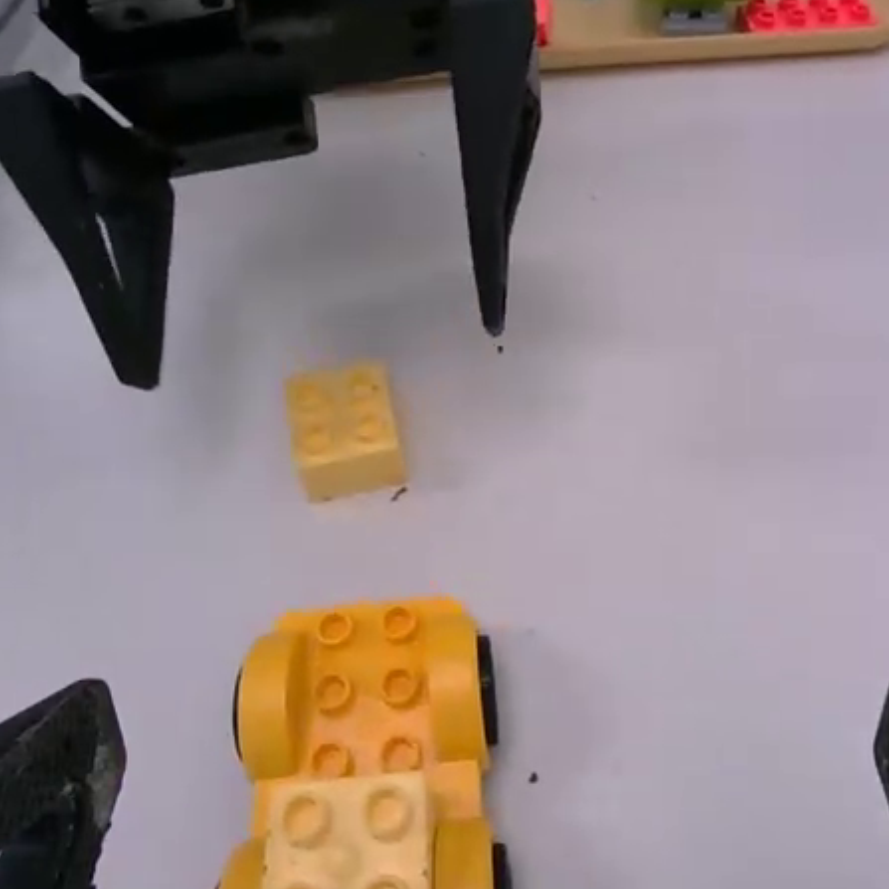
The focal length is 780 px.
Input: Would a robot that picked up the small yellow block at (345, 440) and carried it to the yellow brick at (349, 842) need to move it farther from the camera or closer to the camera?
Output: closer
Input: Moving the small yellow block at (345, 440) toward the yellow brick at (349, 842): up or down, as seen in the picture?
Output: down
Input: In the photo, does the yellow brick at (349, 842) sit to the right or to the left of the fingertips?
Output: left
Input: To line up with the small yellow block at (345, 440), should the gripper sidestep left or right?
Output: left
